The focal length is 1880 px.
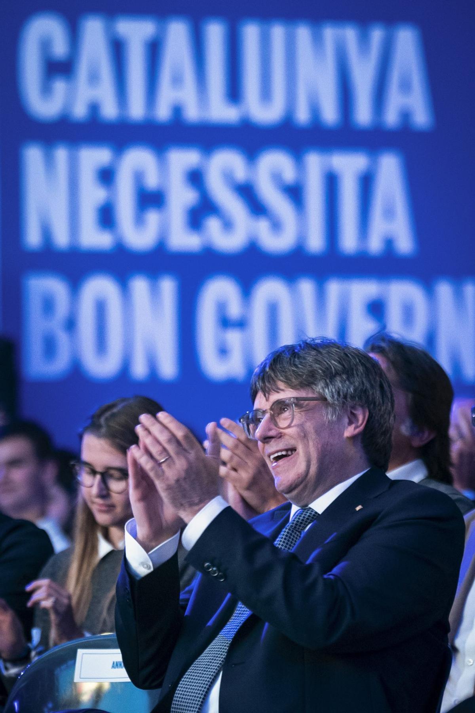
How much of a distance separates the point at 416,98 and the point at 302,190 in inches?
30.5

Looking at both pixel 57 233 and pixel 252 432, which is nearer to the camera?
pixel 252 432

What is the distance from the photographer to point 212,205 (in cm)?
920

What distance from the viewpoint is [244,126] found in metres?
9.38

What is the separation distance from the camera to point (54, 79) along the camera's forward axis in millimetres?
9211

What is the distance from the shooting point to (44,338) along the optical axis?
9047 mm

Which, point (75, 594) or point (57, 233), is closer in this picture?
point (75, 594)

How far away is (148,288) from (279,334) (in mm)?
676

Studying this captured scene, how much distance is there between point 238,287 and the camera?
30.3 ft

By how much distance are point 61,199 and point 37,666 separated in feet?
17.4

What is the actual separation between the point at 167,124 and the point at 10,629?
4184mm

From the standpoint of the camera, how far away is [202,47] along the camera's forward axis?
369 inches

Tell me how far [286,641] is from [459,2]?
21.6 ft

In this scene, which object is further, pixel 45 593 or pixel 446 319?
pixel 446 319

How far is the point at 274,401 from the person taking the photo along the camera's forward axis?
13.2 feet

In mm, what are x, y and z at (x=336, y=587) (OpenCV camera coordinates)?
(176, 412, 3357)

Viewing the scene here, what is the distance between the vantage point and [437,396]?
5.70 meters

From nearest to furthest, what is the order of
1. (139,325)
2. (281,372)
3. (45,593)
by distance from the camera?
(281,372), (45,593), (139,325)

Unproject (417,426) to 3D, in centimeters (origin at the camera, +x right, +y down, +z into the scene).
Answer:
(54, 21, 562)

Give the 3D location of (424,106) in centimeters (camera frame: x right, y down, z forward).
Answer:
(94, -126, 948)

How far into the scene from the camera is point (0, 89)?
9.24 m

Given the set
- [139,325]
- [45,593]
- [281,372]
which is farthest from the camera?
[139,325]

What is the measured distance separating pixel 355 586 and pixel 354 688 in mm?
194
